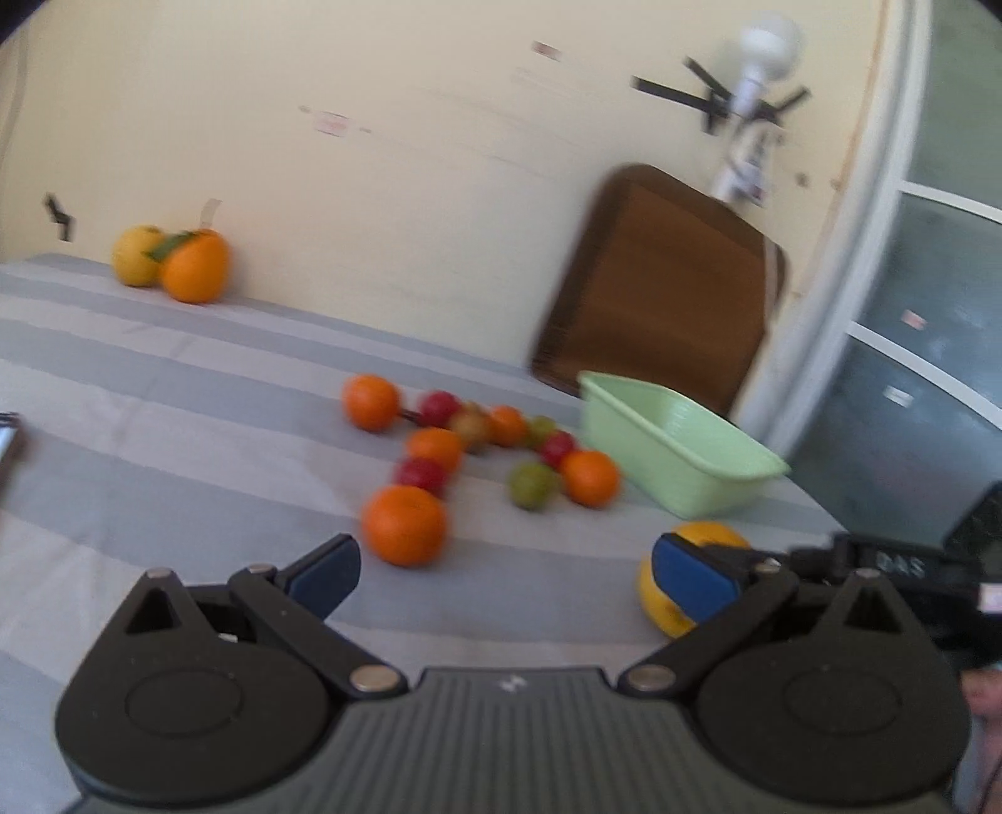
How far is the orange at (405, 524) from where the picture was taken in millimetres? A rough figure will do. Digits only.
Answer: 195
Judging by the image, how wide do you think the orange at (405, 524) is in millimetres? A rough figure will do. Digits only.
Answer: 39
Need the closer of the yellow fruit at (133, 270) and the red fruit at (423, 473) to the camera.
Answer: red fruit
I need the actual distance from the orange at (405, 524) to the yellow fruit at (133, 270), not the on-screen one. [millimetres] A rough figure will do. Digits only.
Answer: 430
